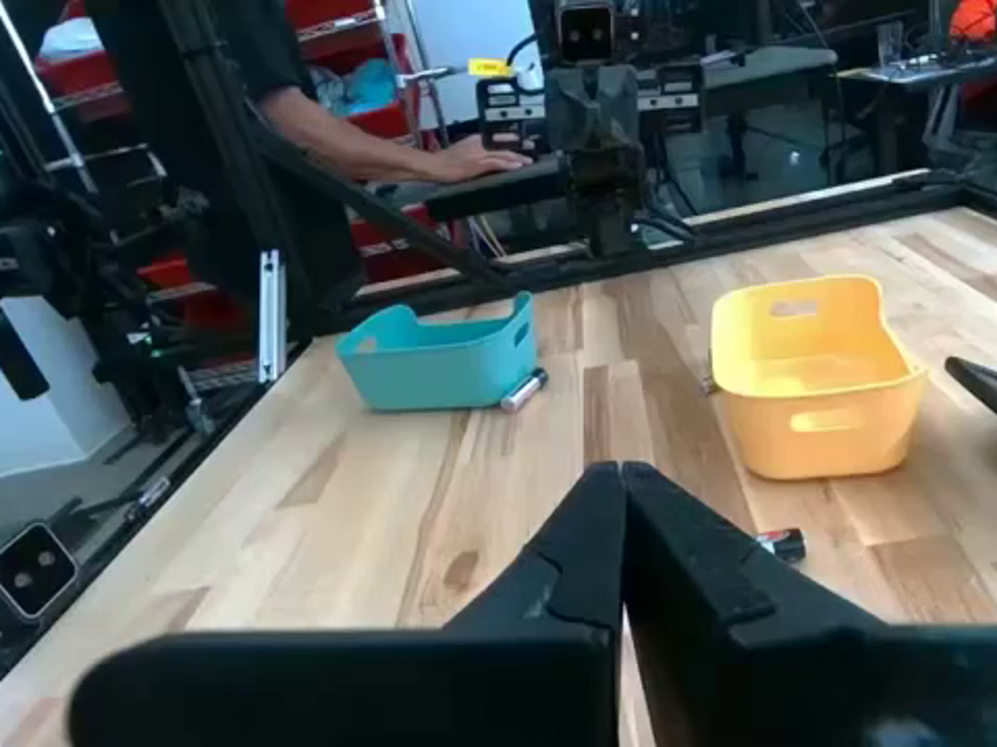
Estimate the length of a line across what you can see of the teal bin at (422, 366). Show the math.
Actual size ≈ 15.0 cm
Edges: (345, 365), (535, 346)
Size in pixels = √((535 − 345)² + (365 − 346)²) = 191 px
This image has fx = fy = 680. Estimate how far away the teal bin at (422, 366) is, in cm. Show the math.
Distance = focal length × actual size ÷ size in pixels = 680 × 15.0 ÷ 191 = 53.4 cm
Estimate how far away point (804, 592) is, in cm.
6.3
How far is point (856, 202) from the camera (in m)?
0.753
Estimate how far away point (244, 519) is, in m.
0.452
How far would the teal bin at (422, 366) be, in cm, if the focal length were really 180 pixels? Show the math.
Distance = focal length × actual size ÷ size in pixels = 180 × 15.0 ÷ 191 = 14.1 cm
